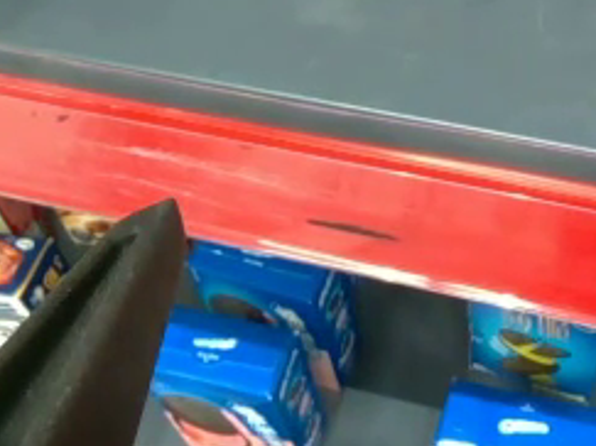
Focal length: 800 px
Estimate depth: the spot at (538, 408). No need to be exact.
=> The spot at (538, 408) sits about 48 centimeters away.
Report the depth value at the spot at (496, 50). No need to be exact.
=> It's about 24 centimeters away.
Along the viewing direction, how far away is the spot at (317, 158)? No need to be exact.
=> Its depth is about 23 centimeters.
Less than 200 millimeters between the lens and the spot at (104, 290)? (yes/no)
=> Yes.
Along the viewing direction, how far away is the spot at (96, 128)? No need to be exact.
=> The depth is 26 centimeters.
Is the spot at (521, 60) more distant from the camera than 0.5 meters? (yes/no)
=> No.
